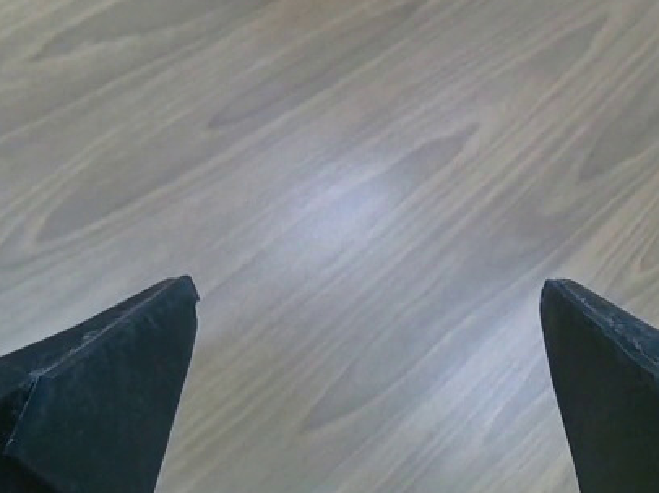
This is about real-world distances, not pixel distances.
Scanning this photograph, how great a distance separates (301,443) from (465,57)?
0.772ft

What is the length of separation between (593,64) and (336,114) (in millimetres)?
178

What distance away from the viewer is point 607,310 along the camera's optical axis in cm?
11.4

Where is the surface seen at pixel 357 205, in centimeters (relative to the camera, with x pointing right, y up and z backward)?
(1.6, 2.2, -33.7)

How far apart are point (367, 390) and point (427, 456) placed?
0.045 meters

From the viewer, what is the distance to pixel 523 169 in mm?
363

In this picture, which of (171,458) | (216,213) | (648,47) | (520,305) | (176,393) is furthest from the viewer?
(648,47)

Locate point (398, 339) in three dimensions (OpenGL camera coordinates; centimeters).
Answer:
(3.6, -4.8, -32.7)

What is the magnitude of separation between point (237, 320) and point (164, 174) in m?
0.080

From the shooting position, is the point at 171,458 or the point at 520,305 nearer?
the point at 171,458

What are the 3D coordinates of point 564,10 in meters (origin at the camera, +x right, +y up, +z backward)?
(0.153, 0.154, -0.394)

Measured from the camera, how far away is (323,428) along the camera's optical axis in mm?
310

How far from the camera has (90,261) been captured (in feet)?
0.996

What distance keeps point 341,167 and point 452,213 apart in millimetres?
66

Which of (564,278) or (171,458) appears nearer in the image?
(171,458)

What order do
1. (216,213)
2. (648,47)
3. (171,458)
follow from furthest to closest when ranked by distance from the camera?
(648,47) → (216,213) → (171,458)

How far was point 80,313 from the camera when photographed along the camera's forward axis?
0.978 feet

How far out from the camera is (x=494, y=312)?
341mm

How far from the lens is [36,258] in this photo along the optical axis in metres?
0.299

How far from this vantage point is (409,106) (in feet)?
1.166

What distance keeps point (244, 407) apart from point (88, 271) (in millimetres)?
95

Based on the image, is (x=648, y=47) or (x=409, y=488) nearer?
(x=409, y=488)

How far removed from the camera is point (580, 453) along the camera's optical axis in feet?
0.402
